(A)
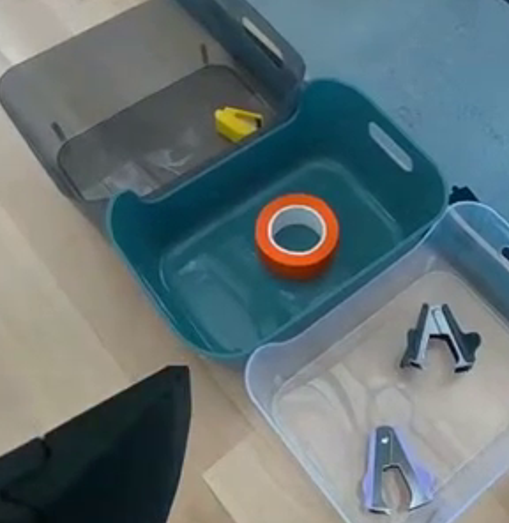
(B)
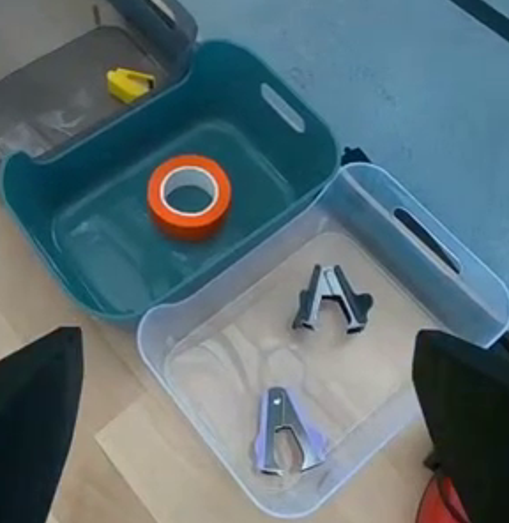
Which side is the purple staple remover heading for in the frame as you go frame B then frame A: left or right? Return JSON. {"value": "right"}
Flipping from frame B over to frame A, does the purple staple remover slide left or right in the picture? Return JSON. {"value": "right"}
